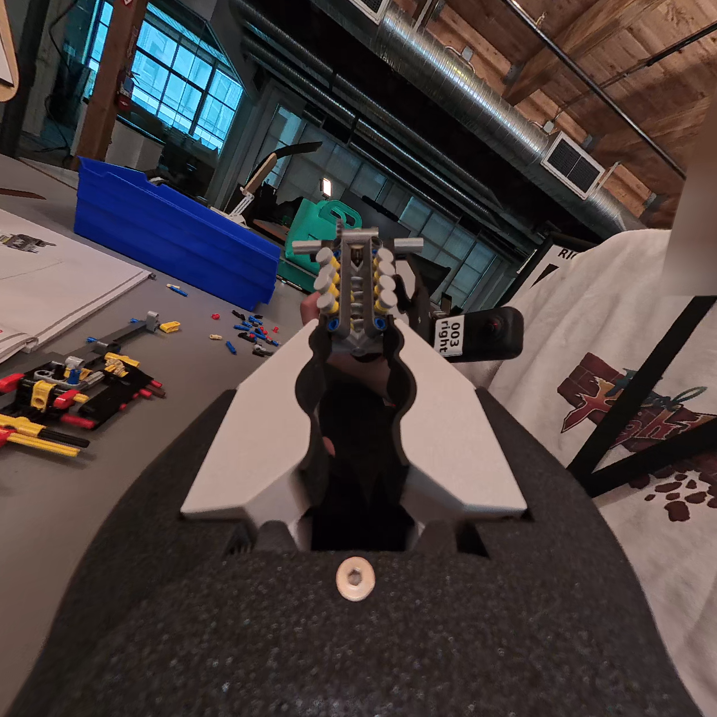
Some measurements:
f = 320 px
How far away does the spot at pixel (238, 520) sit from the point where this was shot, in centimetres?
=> 6.3 cm.
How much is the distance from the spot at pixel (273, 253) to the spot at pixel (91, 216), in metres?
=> 0.315 m.
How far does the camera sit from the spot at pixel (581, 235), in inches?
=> 191.2 in.
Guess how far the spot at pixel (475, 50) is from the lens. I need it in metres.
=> 3.461 m.
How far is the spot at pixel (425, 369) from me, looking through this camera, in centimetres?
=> 10.4 cm.
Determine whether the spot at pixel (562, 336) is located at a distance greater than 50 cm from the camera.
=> No.
